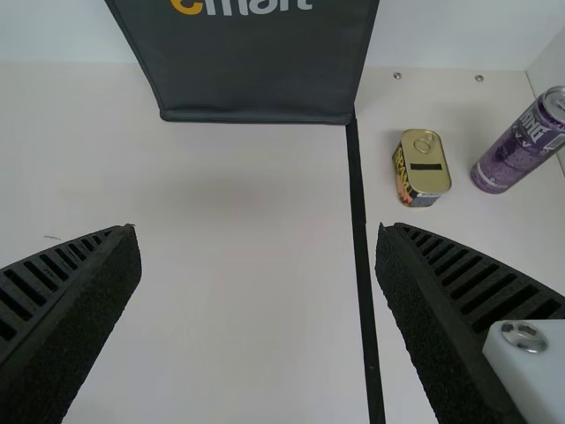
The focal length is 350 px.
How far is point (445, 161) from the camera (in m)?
0.467
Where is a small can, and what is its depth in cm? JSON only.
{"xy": [423, 168], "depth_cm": 46.0}
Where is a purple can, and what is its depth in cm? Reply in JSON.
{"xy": [521, 145], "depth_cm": 41.0}
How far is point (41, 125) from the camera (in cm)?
53.2
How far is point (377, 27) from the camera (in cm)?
53.6
